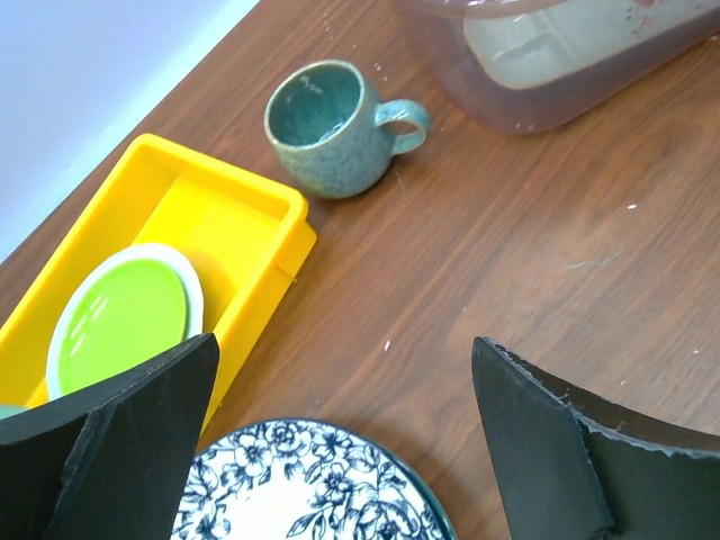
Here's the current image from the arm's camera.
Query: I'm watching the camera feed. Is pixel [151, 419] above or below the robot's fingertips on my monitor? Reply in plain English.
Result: Pixel [151, 419] appears below the robot's fingertips in the photo.
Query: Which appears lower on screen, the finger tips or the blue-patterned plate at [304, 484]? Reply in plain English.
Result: In the photo, the blue-patterned plate at [304, 484] appears lower than the finger tips.
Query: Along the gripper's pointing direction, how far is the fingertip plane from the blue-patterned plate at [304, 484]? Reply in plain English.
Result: The gripper's remaining advance to be level with the blue-patterned plate at [304, 484] is 1.0 centimeters.
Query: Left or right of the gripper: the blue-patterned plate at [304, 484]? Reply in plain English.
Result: To bring the tool in line with the blue-patterned plate at [304, 484], nudge it left.
